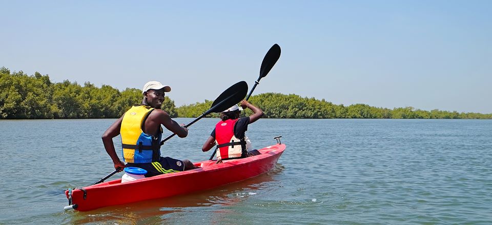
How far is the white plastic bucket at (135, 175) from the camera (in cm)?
624.6
